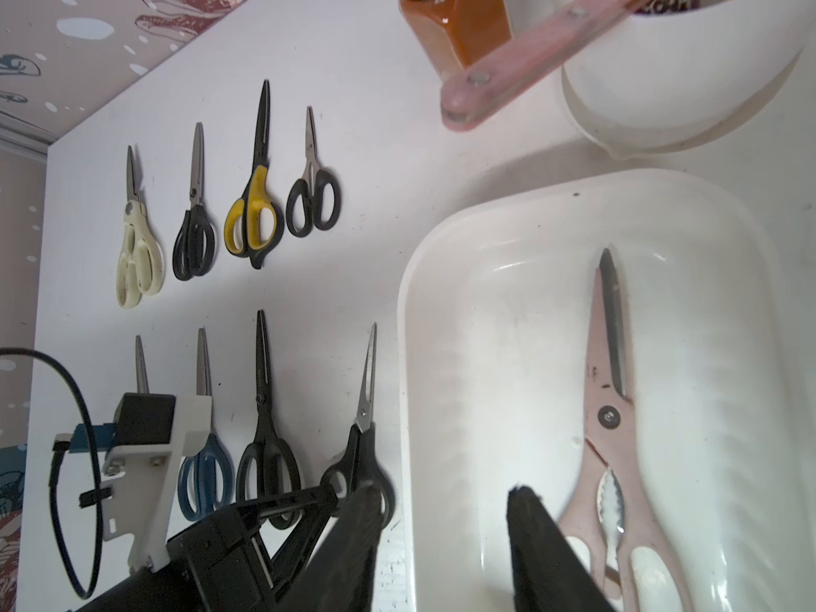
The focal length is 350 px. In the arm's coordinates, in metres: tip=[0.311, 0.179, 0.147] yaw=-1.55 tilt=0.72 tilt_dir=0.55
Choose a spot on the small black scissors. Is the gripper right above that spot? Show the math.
Small black scissors: at (316, 179)
Where the gripper would land: (525, 423)
Offset right in the image ≈ -0.171 m
Offset up in the image ≈ 0.182 m
Image right, in the arm's axes = (cos(yaw), sin(yaw)) = (cos(-1.55), sin(-1.55)) = (0.021, -1.000)
Image up, in the arm's axes = (-sin(yaw), cos(yaw)) = (1.000, 0.021)
Move = offset right × image right + offset up × image up = -0.171 × (0.021, -1.000) + 0.182 × (1.000, 0.021) = (0.178, 0.175) m
Target = tip + move = (0.311, 0.179) + (0.178, 0.175) = (0.489, 0.354) m
Length of the move = √(0.178² + 0.175²) = 0.250 m
Lined up (within 0.02 m)? 0.250 ≥ 0.02, so no
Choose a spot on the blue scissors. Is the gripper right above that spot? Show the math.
Blue scissors: at (199, 500)
Where the gripper would land: (525, 423)
Offset right in the image ≈ -0.297 m
Offset up in the image ≈ -0.085 m
Image right, in the arm's axes = (cos(yaw), sin(yaw)) = (cos(-1.55), sin(-1.55)) = (0.021, -1.000)
Image up, in the arm's axes = (-sin(yaw), cos(yaw)) = (1.000, 0.021)
Move = offset right × image right + offset up × image up = -0.297 × (0.021, -1.000) + (-0.085) × (1.000, 0.021) = (-0.091, 0.295) m
Target = tip + move = (0.311, 0.179) + (-0.091, 0.295) = (0.220, 0.474) m
Length of the move = √((-0.091)² + 0.295²) = 0.309 m
Lined up (within 0.02 m)? 0.309 ≥ 0.02, so no
